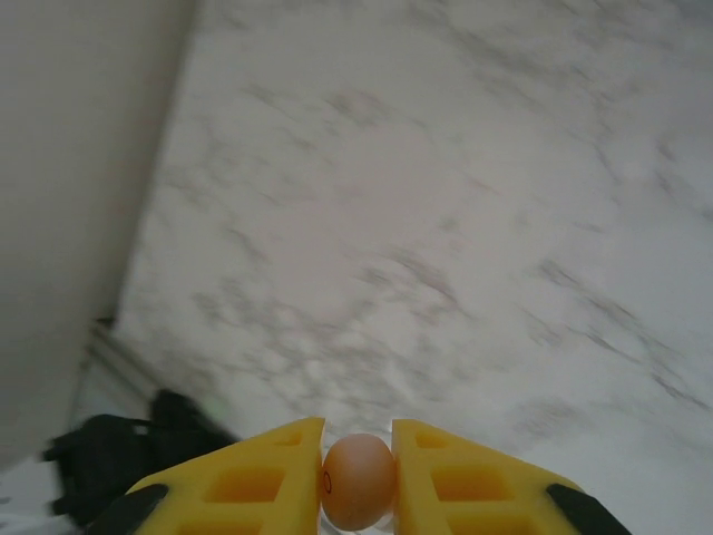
Depth comparison between point column 52, row 377 and point column 660, row 252: which is farther?
[A] point column 660, row 252
[B] point column 52, row 377
Answer:
B
What's the spatial distance between point column 660, row 252 and point column 418, row 145?
[A] 201 millimeters
[B] 114 millimeters
Answer:
A
Please report the distance between the lens and point column 418, row 145.
[A] 186 millimeters
[B] 384 millimeters
Answer:
B
Checking: how far is point column 414, row 80 from my camera right now?
[A] 394 millimeters
[B] 243 millimeters
[C] 638 millimeters
Answer:
A
